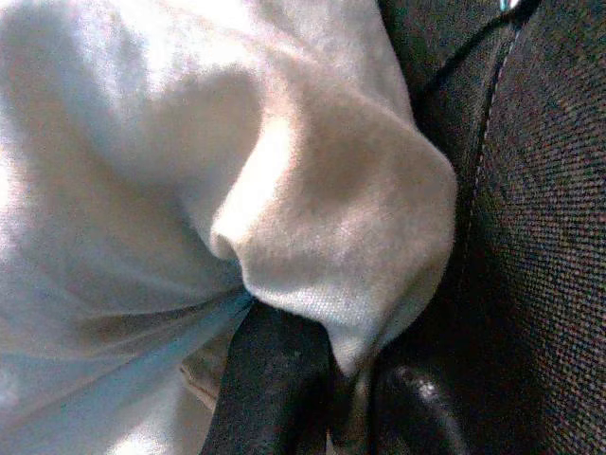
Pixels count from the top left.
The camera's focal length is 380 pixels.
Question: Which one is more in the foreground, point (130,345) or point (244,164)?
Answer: point (244,164)

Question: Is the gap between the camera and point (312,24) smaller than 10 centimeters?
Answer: yes

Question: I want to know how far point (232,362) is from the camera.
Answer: ~6.1 centimeters

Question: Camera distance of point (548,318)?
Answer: ~6.7 centimeters

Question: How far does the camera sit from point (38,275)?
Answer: ~6.3 centimeters

